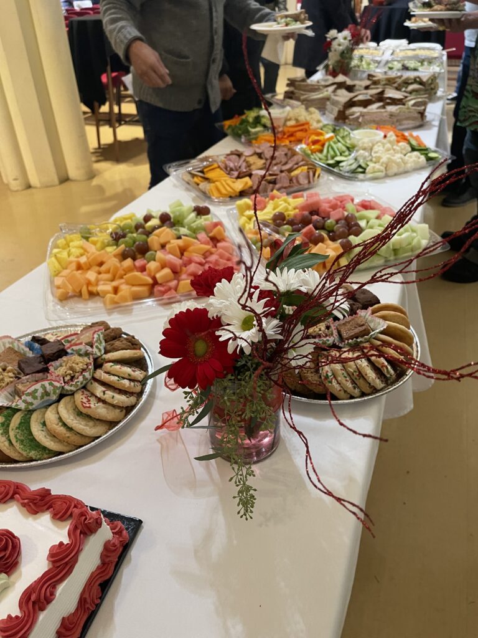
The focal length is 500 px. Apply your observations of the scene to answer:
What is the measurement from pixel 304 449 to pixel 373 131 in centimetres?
188

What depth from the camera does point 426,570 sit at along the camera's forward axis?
4.81ft

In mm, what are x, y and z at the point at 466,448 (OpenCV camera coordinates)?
(833, 473, 1829)

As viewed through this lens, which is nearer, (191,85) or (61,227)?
(61,227)

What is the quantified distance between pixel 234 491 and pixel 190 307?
1.07 ft

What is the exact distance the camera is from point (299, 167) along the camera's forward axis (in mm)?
2012

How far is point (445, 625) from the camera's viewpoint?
135 centimetres

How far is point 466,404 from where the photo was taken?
2.00 m

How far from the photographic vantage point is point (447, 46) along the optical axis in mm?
6148

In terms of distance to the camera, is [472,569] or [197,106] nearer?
[472,569]

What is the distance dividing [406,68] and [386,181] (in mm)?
1664

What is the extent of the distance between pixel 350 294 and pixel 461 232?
0.18m

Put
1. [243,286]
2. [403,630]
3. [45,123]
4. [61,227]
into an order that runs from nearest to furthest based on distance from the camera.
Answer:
[243,286] < [403,630] < [61,227] < [45,123]

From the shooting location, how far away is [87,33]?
4211 millimetres

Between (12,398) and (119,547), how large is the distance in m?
0.35

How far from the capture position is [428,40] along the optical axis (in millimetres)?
5078

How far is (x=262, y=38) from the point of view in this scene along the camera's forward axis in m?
2.53

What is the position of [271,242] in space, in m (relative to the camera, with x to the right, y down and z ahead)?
(0.09, -0.21, 1.37)

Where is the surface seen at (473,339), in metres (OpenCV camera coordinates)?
(1.11, 0.10, 2.36)

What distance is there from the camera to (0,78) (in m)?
3.75

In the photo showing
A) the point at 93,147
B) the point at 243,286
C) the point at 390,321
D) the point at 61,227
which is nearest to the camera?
the point at 243,286

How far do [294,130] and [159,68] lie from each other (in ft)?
2.42
